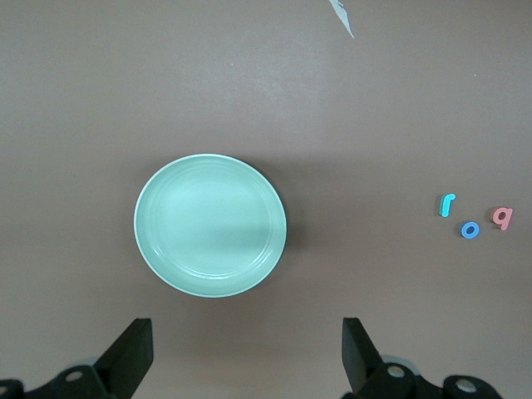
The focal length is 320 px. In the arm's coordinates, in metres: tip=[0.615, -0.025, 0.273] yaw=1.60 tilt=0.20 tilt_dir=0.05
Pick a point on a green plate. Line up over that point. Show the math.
Green plate: pixel (211, 224)
Where the gripper would land: (259, 191)
Offset right in the picture ≈ -0.066 m
Offset up in the picture ≈ -0.046 m
Picture right, in the arm's axes = (cos(yaw), sin(yaw)) = (cos(1.60), sin(1.60)) = (-0.029, 1.000)
Picture up, in the arm's axes = (-sin(yaw), cos(yaw)) = (-1.000, -0.029)
Move = offset right * picture right + offset up * picture up = -0.066 * (-0.029, 1.000) + (-0.046) * (-1.000, -0.029) = (0.048, -0.065) m
Target = tip + move = (0.615, -0.025) + (0.048, -0.065) = (0.663, -0.090) m
Distance to move = sqrt(0.048^2 + (-0.065)^2) = 0.081 m
Lined up before the move (within 0.02 m)? 0.081 >= 0.02, so no
